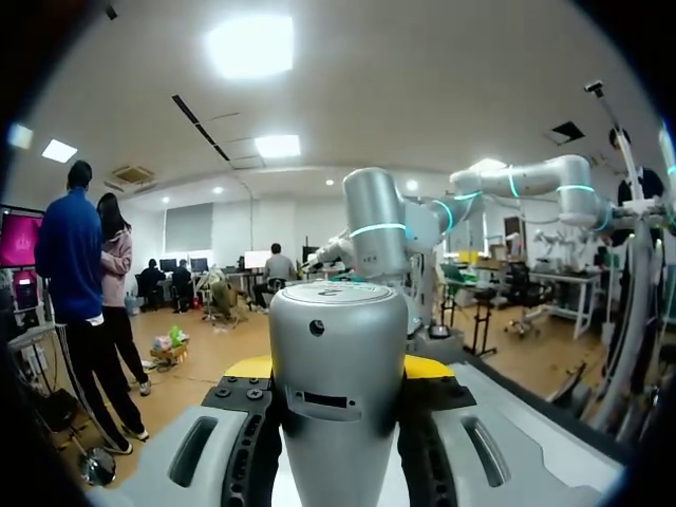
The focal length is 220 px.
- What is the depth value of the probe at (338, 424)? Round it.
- Somewhere near 6 cm.
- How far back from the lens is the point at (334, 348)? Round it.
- The point at (334, 348) sits about 6 cm away.
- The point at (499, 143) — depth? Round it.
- Maybe 235 cm.
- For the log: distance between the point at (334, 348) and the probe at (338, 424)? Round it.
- 3 cm
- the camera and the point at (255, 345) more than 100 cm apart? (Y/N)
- Y.
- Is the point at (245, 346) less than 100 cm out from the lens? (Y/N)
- N.
